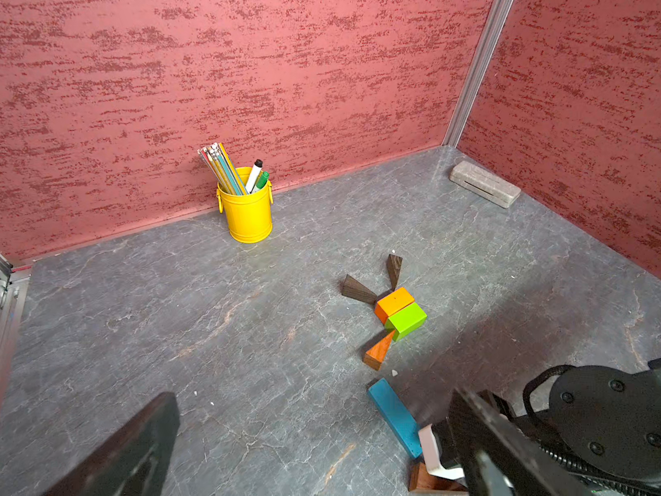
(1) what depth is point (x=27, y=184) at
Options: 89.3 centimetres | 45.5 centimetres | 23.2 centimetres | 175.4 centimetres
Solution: 45.5 centimetres
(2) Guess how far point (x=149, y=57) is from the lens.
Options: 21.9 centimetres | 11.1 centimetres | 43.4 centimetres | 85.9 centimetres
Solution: 43.4 centimetres
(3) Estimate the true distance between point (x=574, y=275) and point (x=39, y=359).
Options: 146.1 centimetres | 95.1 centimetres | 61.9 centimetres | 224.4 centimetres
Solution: 95.1 centimetres
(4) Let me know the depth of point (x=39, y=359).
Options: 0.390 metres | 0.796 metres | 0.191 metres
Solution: 0.390 metres
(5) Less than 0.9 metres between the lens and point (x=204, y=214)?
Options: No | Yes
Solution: Yes
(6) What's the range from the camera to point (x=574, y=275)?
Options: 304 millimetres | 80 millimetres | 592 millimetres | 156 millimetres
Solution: 592 millimetres
